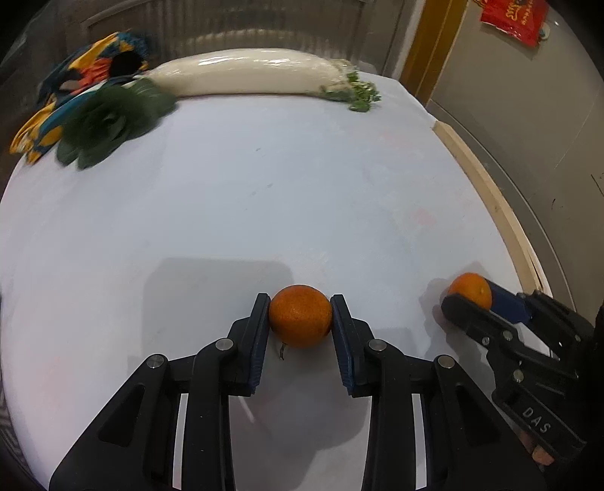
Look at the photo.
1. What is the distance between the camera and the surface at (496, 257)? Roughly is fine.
0.18 meters.
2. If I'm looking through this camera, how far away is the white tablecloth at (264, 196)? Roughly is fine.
0.17 meters.
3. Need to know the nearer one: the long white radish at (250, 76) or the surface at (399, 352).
The surface at (399, 352).
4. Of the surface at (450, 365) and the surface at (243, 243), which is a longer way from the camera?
The surface at (243, 243).
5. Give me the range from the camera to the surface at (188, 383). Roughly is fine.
0.06 meters.
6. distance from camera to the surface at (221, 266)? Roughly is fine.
0.14 meters.
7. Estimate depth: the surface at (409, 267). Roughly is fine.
0.16 meters.
